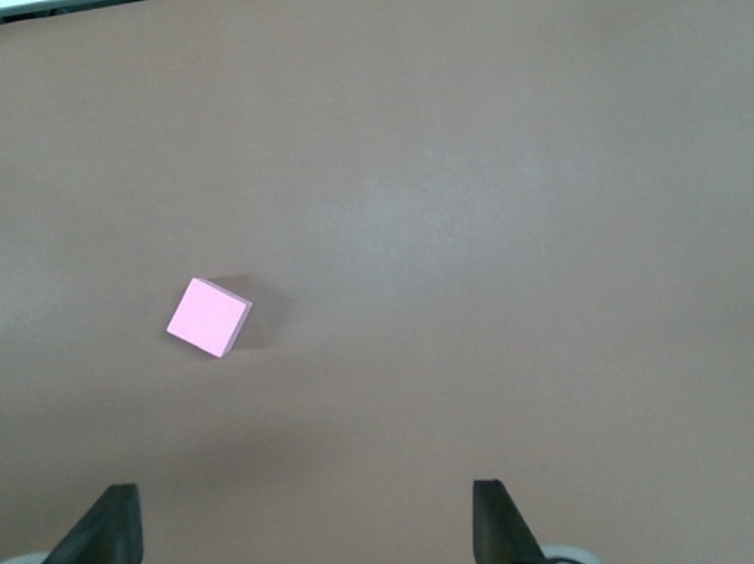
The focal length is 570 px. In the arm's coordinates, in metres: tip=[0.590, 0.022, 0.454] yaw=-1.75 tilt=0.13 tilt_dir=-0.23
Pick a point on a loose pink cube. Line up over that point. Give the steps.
Loose pink cube: pixel (209, 316)
Spot straight below the gripper: (330, 342)
Offset right in the image ≈ -0.118 m
Offset up in the image ≈ 0.034 m
Image right, in the arm's axes = (cos(yaw), sin(yaw)) = (cos(-1.75), sin(-1.75)) = (-0.178, -0.984)
Image up, in the arm's axes = (-sin(yaw), cos(yaw)) = (0.984, -0.178)
Move = offset right × image right + offset up × image up = -0.118 × (-0.178, -0.984) + 0.034 × (0.984, -0.178) = (0.054, 0.110) m
Goal = tip + move = (0.590, 0.022) + (0.054, 0.110) = (0.644, 0.132) m
Distance to move = √(0.054² + 0.110²) = 0.123 m
Lined up before the move (within 0.02 m)? 0.123 ≥ 0.02, so no
